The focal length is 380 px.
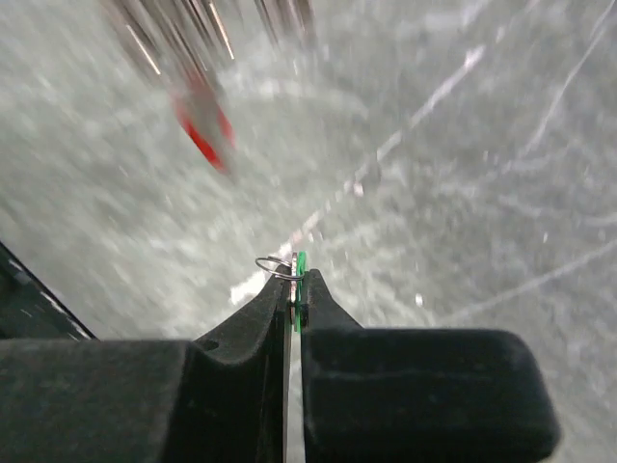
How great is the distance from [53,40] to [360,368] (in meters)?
0.421

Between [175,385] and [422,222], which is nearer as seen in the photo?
[175,385]

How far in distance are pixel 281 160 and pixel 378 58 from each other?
0.130m

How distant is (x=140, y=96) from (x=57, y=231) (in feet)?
0.456

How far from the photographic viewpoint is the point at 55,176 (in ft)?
1.082

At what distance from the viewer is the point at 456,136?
0.345 metres

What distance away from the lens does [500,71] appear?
0.349 metres

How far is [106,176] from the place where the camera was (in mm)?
331

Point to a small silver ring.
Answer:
(273,265)

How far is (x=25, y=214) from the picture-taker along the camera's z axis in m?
0.328

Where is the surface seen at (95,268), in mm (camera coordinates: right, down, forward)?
(-192, 35, 328)

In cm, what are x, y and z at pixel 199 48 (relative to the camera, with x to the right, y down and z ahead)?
(-10.5, -16.2, 33.9)

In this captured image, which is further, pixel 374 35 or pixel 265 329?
pixel 374 35

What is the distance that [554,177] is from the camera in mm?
348

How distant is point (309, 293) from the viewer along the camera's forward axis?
120mm

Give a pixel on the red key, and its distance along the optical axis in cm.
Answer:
(204, 130), 33.6 cm

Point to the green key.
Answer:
(301, 265)

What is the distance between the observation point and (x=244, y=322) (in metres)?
0.093

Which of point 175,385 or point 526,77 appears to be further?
point 526,77

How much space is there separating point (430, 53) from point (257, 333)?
1.122ft
